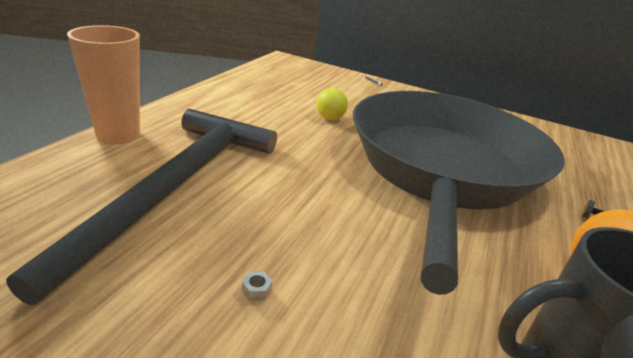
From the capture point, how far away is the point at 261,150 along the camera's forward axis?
48.7cm

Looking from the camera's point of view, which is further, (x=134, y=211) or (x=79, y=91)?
(x=79, y=91)

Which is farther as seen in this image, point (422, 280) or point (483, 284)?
point (483, 284)

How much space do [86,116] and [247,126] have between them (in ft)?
5.854

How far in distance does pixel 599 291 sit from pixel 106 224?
1.072 feet

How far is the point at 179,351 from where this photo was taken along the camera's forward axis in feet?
0.888

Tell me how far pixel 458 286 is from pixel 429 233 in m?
0.077

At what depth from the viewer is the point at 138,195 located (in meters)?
0.361

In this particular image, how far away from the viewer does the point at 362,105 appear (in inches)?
21.33

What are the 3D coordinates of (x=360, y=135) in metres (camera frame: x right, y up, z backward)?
(0.048, 0.048, -0.473)

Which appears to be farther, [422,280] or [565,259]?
[565,259]

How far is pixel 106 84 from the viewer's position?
431 millimetres

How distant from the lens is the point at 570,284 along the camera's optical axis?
0.240 metres

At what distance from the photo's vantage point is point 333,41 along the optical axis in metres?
1.013

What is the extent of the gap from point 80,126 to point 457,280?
199.5 centimetres

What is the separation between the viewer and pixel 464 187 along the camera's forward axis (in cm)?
41.2

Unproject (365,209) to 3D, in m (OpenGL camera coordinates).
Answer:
(0.048, -0.030, -0.425)
